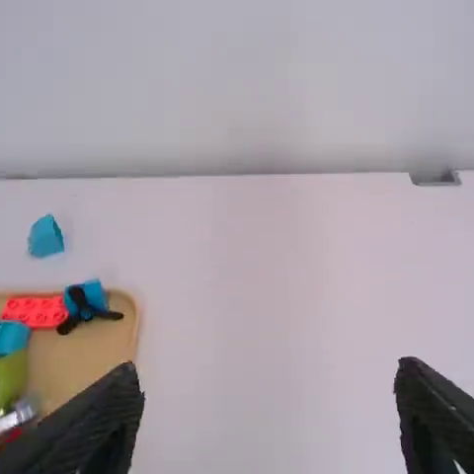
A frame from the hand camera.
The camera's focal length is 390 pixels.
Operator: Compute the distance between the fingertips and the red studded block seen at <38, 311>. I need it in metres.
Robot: About 0.338 metres
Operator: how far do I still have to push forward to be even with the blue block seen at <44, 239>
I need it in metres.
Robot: About 0.298 metres
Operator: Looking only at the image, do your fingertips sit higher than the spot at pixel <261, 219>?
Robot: No
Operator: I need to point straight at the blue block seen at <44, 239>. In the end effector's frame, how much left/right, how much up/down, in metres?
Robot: Left by 0.238 metres and down by 0.106 metres
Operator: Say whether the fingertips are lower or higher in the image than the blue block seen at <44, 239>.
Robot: Lower
